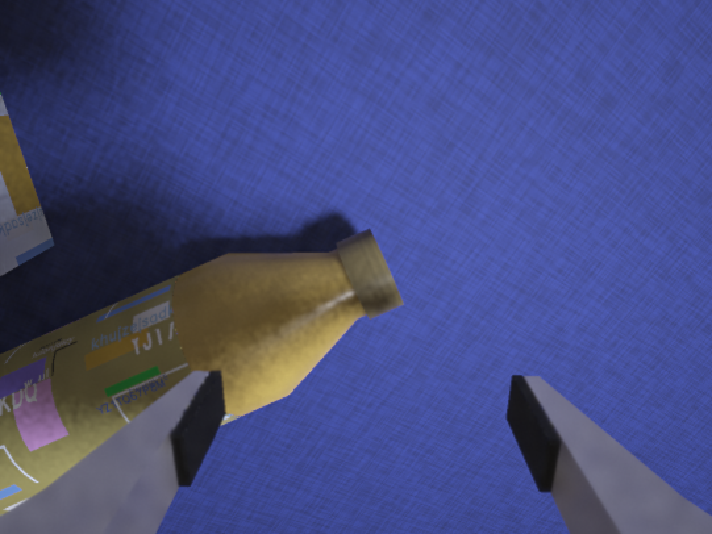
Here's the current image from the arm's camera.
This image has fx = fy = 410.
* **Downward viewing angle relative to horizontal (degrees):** 67°
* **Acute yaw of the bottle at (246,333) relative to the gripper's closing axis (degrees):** 23°
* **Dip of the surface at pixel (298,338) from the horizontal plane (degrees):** 24°
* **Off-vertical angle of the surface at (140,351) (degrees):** 51°
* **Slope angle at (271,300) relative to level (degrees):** 43°
